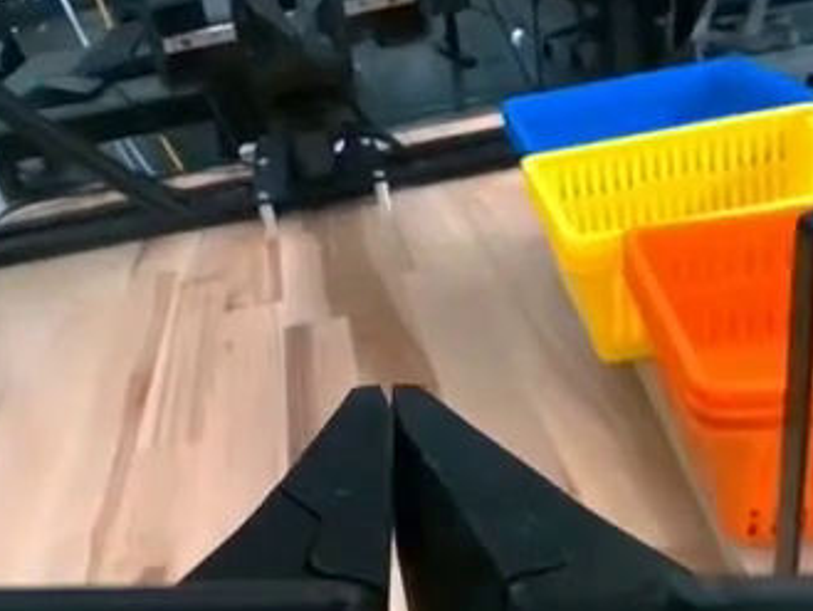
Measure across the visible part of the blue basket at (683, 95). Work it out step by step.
True span ≈ 16.2 cm
Edge pixels: (508, 128), (785, 75)
Apparent span = √((785 - 508)² + (128 - 75)²) = 282 px
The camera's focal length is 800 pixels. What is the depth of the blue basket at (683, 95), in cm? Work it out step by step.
Depth = focal length × true span / apparent span = 800 × 16.2 / 282 = 46.0 cm
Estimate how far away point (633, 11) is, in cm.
265.3
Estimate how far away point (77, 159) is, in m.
0.733
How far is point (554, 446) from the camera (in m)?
0.390
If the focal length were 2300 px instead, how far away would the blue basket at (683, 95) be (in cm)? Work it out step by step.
Depth = focal length × true span / apparent span = 2300 × 16.2 / 282 = 132.1 cm
